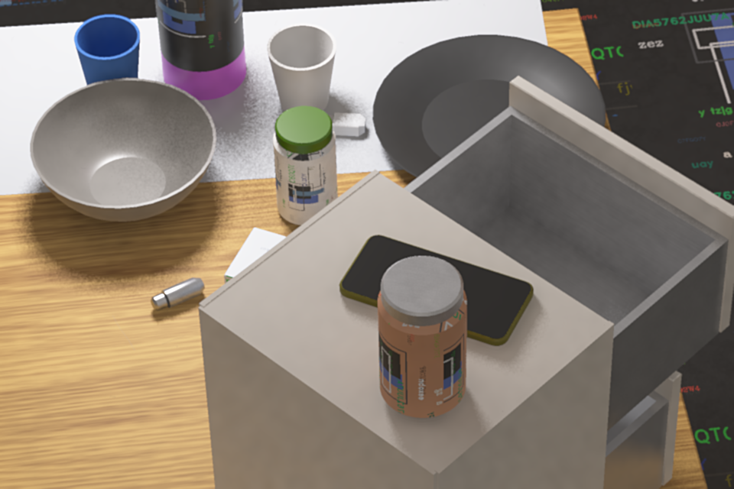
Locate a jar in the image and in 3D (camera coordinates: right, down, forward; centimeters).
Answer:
(304, 163), at (-6.0, -7.9, 272.0)

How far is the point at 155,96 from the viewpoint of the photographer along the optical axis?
9.363ft

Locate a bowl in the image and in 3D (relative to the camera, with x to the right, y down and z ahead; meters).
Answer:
(123, 148), at (-0.248, -0.098, 2.862)

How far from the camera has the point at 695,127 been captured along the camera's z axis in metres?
3.783

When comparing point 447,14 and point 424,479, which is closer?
point 424,479

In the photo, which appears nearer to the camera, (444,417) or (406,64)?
(444,417)

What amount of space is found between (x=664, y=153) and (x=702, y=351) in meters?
0.353

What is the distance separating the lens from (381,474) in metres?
2.228

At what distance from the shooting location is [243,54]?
2919mm

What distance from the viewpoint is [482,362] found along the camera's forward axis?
7.367ft

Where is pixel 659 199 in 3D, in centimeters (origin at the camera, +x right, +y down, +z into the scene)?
(25.2, -3.9, 241.7)

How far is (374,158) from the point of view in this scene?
2.854m

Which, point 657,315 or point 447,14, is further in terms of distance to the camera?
point 447,14

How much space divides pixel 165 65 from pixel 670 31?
1.191 meters

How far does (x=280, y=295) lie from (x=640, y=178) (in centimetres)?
34.5

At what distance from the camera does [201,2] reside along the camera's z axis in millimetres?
2822

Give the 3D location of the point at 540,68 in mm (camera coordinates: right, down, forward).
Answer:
(181, -184, 2924)

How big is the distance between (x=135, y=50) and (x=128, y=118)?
0.071 m

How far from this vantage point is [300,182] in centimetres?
274.0
